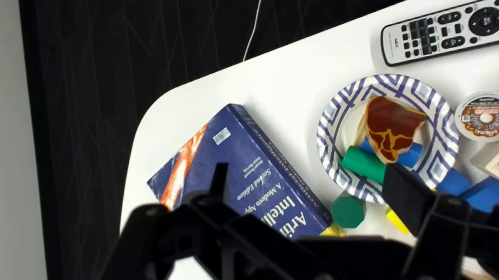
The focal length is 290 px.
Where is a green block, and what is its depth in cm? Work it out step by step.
Location: (348, 211)
Opposite edges: (332, 205), (363, 219)
Span in pixels = √((363 - 332)² + (219 - 205)²) = 34 px
Physical span ≈ 3.9 cm
Distance from the camera = focal length × physical span / span in pixels = 290 × 3.9 / 34 = 33.3 cm
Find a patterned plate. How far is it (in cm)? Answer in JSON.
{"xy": [331, 116], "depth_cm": 36.5}
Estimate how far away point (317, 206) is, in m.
0.378
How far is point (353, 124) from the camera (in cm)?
37.3
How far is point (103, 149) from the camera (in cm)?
178.4
